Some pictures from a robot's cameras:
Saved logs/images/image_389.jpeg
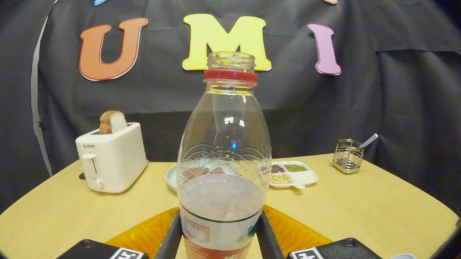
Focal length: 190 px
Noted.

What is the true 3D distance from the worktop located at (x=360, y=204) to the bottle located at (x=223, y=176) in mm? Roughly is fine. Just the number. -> 396
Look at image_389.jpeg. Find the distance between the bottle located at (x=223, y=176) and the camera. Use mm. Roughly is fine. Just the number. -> 95
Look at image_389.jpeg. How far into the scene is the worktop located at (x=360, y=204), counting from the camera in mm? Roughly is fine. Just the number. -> 305
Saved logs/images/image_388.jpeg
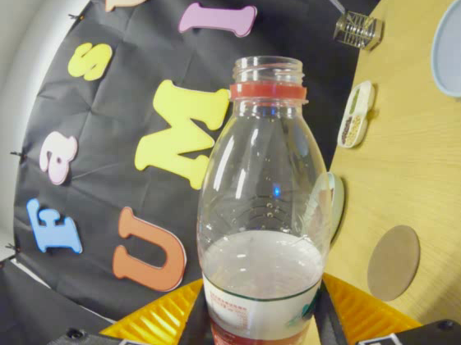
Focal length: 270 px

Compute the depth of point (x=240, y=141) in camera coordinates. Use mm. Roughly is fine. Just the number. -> 96
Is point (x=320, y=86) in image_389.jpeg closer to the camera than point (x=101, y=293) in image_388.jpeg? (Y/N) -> Y
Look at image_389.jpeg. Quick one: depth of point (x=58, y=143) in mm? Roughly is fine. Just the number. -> 566
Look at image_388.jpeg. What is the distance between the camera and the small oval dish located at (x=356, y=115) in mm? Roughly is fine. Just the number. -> 496
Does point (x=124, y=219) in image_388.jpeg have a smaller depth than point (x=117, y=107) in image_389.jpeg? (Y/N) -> N
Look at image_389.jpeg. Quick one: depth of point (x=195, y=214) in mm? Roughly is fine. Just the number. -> 98
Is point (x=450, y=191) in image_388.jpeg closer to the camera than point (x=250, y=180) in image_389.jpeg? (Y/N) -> N
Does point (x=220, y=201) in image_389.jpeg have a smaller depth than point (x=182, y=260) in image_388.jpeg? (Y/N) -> Y
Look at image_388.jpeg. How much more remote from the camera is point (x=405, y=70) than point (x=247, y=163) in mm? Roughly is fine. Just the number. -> 233
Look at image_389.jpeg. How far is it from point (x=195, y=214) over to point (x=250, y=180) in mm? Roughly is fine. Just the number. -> 40
